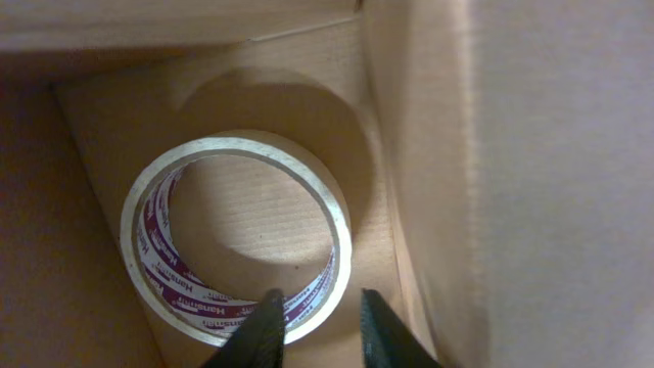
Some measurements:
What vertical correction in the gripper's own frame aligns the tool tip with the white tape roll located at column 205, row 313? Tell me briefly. The gripper should go 4.0 centimeters down.
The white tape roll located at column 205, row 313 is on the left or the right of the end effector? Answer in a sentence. The side of the gripper that the white tape roll located at column 205, row 313 is on is the left.
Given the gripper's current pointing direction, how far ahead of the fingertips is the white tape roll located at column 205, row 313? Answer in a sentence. The along-axis distance from the fingertips to the white tape roll located at column 205, row 313 works out to 3.4 centimeters.
